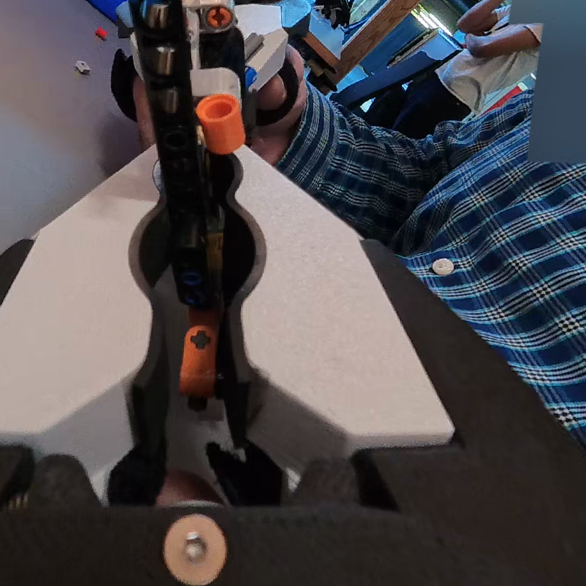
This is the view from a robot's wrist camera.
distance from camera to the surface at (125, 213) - 10 centimetres.
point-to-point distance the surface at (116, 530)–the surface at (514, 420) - 5 centimetres.
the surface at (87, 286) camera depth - 8 centimetres.
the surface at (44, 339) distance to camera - 7 centimetres.
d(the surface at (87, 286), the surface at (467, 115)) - 229 centimetres.
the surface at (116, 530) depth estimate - 5 centimetres.
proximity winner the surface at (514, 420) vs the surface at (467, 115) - The surface at (514, 420).
